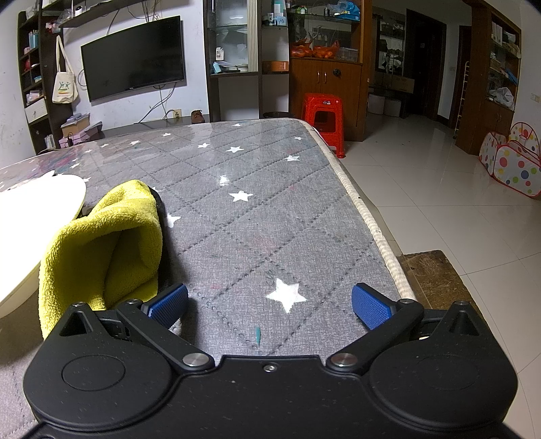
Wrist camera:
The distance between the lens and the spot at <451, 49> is 2.90 m.
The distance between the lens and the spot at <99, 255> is 0.14 m.
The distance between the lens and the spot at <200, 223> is 0.22 m.
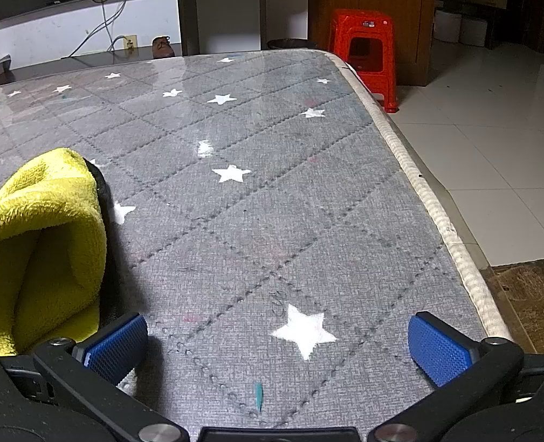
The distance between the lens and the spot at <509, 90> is 2.47 m.
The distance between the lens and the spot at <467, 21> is 3.26 m.
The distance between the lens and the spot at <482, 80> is 2.61 m.
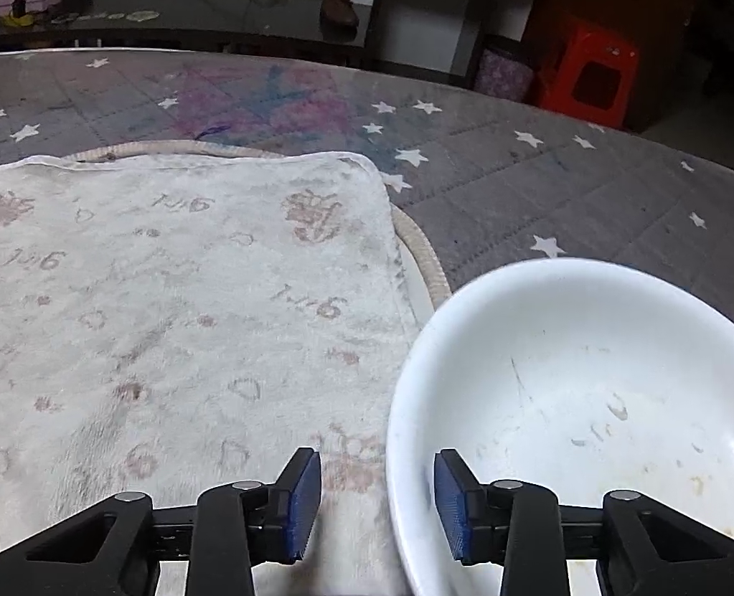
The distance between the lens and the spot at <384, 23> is 1.97 m.
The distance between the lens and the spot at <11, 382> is 0.20 m.
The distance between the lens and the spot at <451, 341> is 0.20 m.
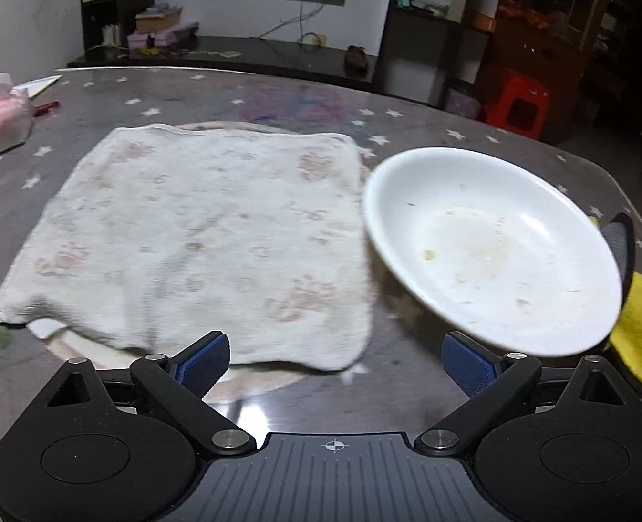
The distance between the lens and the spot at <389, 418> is 0.18 m.
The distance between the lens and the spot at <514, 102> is 1.70 m.
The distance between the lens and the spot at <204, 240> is 0.26 m.
